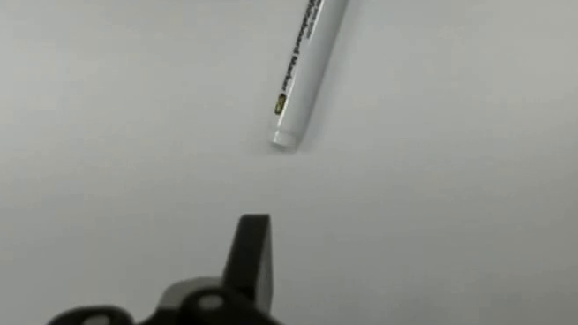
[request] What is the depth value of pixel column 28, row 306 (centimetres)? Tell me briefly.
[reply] 30.8 cm from the camera.
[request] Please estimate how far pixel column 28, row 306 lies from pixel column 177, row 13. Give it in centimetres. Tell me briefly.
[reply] Just about 15.1 cm.
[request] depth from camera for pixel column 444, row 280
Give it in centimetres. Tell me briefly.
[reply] Roughly 27.8 cm from the viewpoint.
